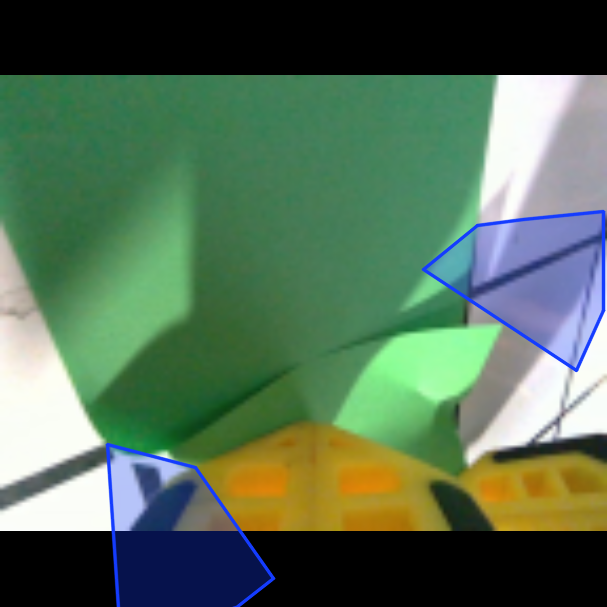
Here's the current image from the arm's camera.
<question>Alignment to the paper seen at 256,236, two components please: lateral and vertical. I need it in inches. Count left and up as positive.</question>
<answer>[0.4, 2.1]</answer>
